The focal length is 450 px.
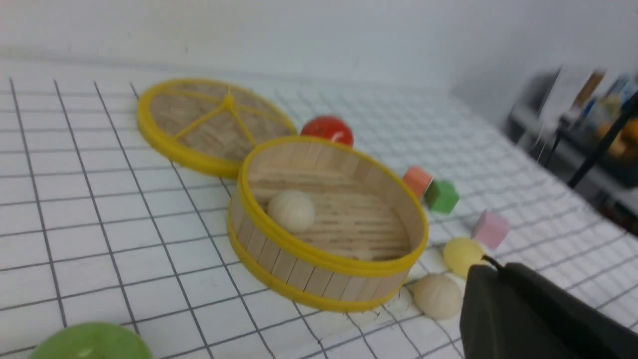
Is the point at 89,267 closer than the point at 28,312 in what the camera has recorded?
No

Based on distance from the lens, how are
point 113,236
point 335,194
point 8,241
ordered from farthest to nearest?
point 335,194 → point 113,236 → point 8,241

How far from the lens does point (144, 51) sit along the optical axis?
685mm

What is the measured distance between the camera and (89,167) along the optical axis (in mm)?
480

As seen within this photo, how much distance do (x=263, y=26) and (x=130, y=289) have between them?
526 mm

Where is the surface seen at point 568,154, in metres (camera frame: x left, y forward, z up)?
(-0.687, 1.260, 0.084)

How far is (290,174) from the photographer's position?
1.836 ft

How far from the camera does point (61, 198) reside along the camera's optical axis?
0.434 metres

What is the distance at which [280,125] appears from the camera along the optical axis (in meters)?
0.646

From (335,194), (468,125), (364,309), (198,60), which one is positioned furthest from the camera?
(468,125)

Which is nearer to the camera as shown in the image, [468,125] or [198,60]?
[198,60]

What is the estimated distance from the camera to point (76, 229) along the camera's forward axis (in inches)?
16.26

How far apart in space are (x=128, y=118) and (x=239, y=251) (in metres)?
0.252

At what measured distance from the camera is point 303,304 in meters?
0.439

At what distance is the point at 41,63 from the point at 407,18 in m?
0.666

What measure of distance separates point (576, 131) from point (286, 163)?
1.095m

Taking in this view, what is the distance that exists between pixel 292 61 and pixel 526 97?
90.0cm

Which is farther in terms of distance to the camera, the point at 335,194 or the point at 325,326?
the point at 335,194

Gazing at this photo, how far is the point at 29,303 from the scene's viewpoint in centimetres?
34.4

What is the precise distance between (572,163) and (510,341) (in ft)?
4.392

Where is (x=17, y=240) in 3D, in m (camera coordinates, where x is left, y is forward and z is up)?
(0.258, 0.383, -0.047)

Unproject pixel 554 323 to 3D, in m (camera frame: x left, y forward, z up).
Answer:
(-0.046, 0.090, -0.028)

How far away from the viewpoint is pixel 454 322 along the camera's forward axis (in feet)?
1.619
